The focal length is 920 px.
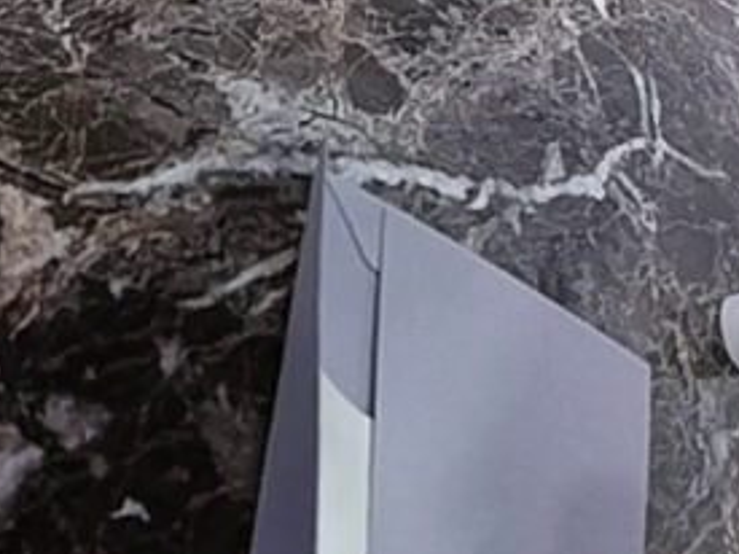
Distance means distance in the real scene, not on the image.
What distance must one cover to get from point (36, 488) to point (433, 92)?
0.406 feet

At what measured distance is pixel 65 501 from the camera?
124 mm

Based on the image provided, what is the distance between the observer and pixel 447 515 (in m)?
0.168

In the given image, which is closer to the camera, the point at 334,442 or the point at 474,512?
the point at 334,442

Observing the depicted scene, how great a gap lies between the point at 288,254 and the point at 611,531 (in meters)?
0.101

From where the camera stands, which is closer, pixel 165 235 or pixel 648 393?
pixel 165 235

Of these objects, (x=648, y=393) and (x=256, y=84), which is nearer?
(x=256, y=84)

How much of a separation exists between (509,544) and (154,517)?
0.077 meters

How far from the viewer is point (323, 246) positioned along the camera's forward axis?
16.5cm

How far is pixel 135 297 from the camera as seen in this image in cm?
14.1

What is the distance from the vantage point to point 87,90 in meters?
0.144

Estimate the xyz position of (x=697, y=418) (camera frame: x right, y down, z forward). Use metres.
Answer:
(0.091, 0.038, 0.243)

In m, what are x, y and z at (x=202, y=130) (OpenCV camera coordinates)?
(-0.029, -0.026, 0.158)

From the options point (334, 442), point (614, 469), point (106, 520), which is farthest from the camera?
point (614, 469)

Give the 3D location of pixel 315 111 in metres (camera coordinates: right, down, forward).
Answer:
(-0.010, -0.032, 0.177)

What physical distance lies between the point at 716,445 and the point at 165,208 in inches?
6.90

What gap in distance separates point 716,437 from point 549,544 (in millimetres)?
89

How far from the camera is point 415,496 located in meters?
0.163

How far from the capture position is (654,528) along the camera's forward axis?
21.7cm

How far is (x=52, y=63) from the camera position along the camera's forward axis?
141 millimetres

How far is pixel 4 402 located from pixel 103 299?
0.023 m

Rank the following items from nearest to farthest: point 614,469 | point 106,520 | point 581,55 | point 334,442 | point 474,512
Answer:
point 106,520, point 334,442, point 474,512, point 614,469, point 581,55

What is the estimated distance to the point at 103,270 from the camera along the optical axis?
138 mm
